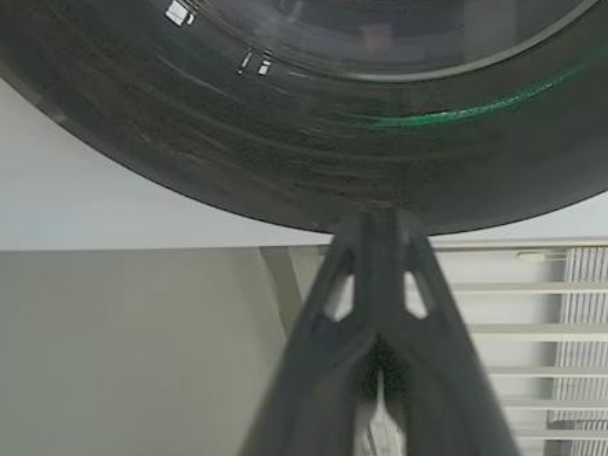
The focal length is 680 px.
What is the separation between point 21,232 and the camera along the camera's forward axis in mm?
527

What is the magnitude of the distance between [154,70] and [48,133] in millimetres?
115

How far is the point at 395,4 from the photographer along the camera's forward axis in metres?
0.384

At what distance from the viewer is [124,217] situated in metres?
0.502

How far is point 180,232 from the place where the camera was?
505 mm

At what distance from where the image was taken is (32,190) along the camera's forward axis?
494 mm

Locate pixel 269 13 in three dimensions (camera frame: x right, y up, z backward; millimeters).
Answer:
(-20, 128, -396)

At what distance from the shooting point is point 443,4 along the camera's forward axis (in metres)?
0.375

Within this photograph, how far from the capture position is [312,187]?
41.1 centimetres

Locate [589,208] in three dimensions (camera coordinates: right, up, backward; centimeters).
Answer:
(19.2, 1.2, -43.8)

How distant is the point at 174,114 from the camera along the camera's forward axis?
393mm

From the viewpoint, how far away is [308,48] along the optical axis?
0.401 meters

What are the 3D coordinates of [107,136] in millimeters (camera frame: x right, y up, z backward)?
(-113, 53, -403)

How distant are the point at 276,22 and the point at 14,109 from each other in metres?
0.180
